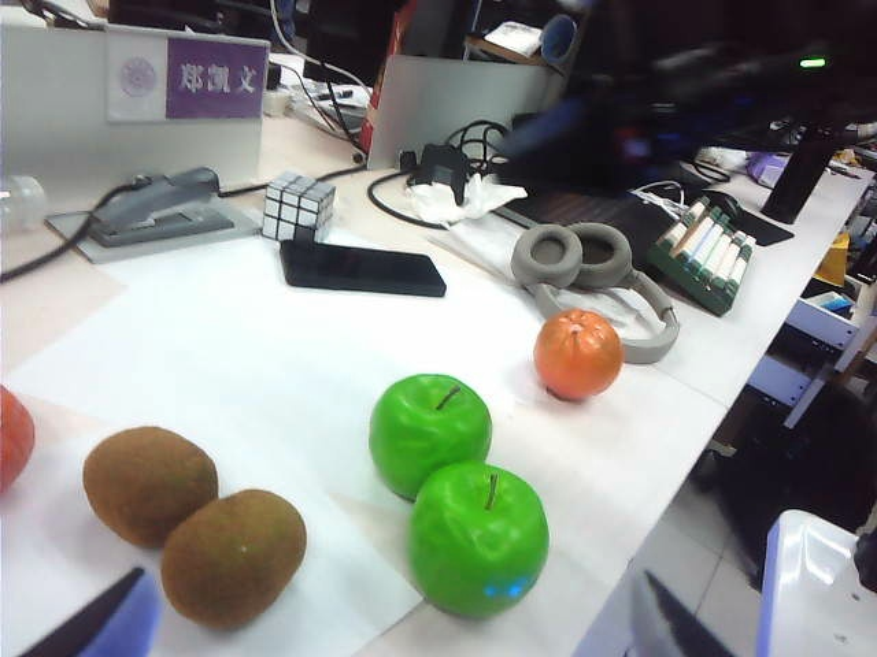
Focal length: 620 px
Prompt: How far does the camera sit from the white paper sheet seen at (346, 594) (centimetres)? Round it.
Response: 34cm.

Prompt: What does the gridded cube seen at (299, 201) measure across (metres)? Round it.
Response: 0.07m.

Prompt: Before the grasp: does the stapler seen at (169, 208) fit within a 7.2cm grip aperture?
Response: Yes.

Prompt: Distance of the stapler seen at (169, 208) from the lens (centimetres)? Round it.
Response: 60cm.

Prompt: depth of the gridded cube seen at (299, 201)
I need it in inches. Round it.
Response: 25in.

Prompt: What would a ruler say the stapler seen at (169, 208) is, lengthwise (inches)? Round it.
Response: 4in.

